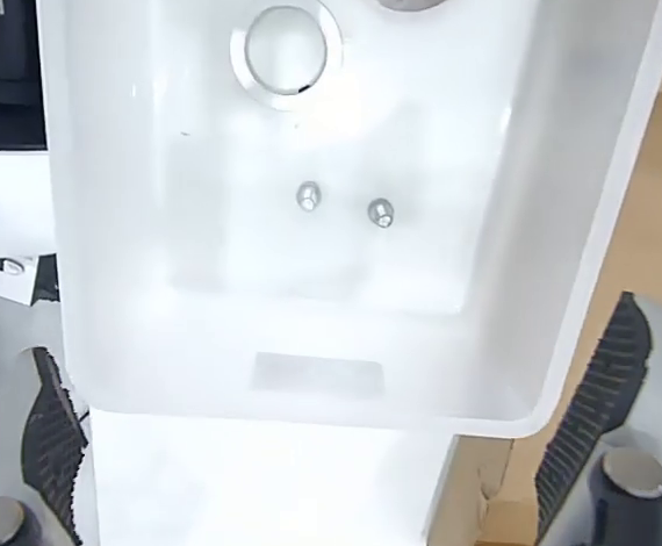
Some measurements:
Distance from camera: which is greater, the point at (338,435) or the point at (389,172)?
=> point at (338,435)
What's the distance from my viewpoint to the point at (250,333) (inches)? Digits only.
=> 12.5
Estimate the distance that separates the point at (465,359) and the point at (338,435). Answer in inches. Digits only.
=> 4.0
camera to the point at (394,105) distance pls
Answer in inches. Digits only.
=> 10.8
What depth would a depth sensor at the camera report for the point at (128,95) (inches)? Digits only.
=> 10.6
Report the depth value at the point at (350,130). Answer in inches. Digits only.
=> 10.9
